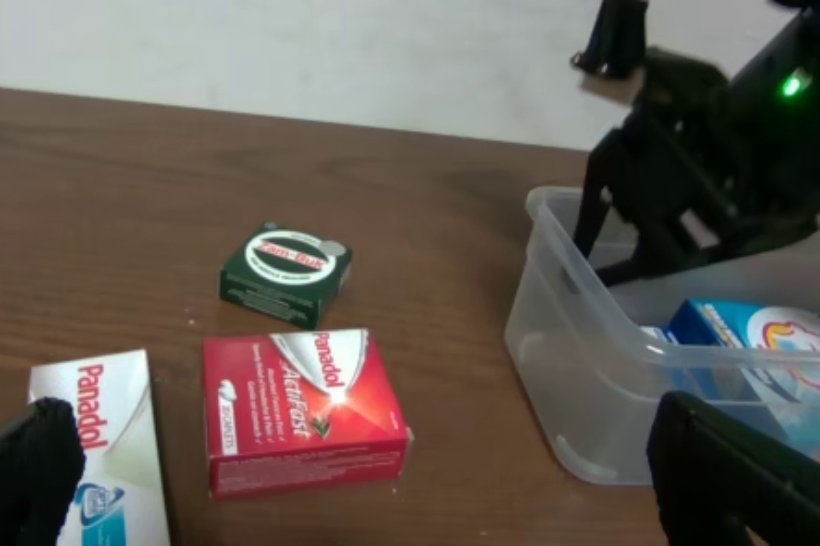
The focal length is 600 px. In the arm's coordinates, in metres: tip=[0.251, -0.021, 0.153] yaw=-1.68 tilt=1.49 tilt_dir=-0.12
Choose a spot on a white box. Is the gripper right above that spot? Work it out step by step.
White box: pixel (117, 508)
Where the gripper would land: below the image
Offset right in the image ≈ -0.064 m
Offset up in the image ≈ 0.069 m
Image right, in the arm's axes = (cos(yaw), sin(yaw)) = (cos(-1.68), sin(-1.68)) = (-0.109, -0.994)
Image up, in the arm's axes = (-sin(yaw), cos(yaw)) = (0.994, -0.109)
Move = offset right × image right + offset up × image up = -0.064 × (-0.109, -0.994) + 0.069 × (0.994, -0.109) = (0.076, 0.056) m
Target = tip + move = (0.251, -0.021) + (0.076, 0.056) = (0.327, 0.035) m
Distance to move = √(0.076² + 0.056²) = 0.094 m
Lined up (within 0.02 m)? 0.094 ≥ 0.02, so no
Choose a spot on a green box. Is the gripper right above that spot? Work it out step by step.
Green box: pixel (282, 276)
Where the gripper would land: below the image
Offset right in the image ≈ -0.018 m
Offset up in the image ≈ 0.223 m
Image right, in the arm's axes = (cos(yaw), sin(yaw)) = (cos(-1.68), sin(-1.68)) = (-0.109, -0.994)
Image up, in the arm's axes = (-sin(yaw), cos(yaw)) = (0.994, -0.109)
Move = offset right × image right + offset up × image up = -0.018 × (-0.109, -0.994) + 0.223 × (0.994, -0.109) = (0.224, -0.006) m
Target = tip + move = (0.251, -0.021) + (0.224, -0.006) = (0.475, -0.027) m
Distance to move = √(0.224² + (-0.006)²) = 0.224 m
Lined up (within 0.02 m)? 0.224 ≥ 0.02, so no
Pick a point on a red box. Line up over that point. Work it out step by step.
Red box: pixel (306, 428)
Where the gripper would land: below the image
Offset right in the image ≈ 0.004 m
Offset up in the image ≈ 0.112 m
Image right, in the arm's axes = (cos(yaw), sin(yaw)) = (cos(-1.68), sin(-1.68)) = (-0.109, -0.994)
Image up, in the arm's axes = (-sin(yaw), cos(yaw)) = (0.994, -0.109)
Move = offset right × image right + offset up × image up = 0.004 × (-0.109, -0.994) + 0.112 × (0.994, -0.109) = (0.111, -0.016) m
Target = tip + move = (0.251, -0.021) + (0.111, -0.016) = (0.362, -0.037) m
Distance to move = √(0.111² + (-0.016)²) = 0.112 m
Lined up before moving (within 0.02 m)? 0.112 ≥ 0.02, so no
